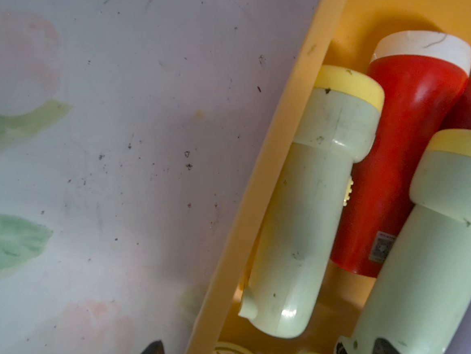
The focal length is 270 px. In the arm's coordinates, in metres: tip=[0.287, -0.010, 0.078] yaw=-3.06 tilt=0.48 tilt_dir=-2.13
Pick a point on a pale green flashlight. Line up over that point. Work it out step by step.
Pale green flashlight: pixel (436, 265)
Going straight down, the gripper lands at: (246, 295)
Offset right in the image ~ 0.074 m
Offset up in the image ~ 0.018 m
Image right, in the arm's axes = (cos(yaw), sin(yaw)) = (cos(-3.06), sin(-3.06)) = (-0.997, -0.082)
Image up, in the arm's axes = (-sin(yaw), cos(yaw)) = (0.082, -0.997)
Move = offset right * image right + offset up * image up = 0.074 * (-0.997, -0.082) + 0.018 * (0.082, -0.997) = (-0.072, -0.024) m
Target = tip + move = (0.287, -0.010) + (-0.072, -0.024) = (0.215, -0.034) m
Length of the move = sqrt((-0.072)**2 + (-0.024)**2) = 0.076 m
Lined up before moving (within 0.02 m)? 0.076 >= 0.02, so no
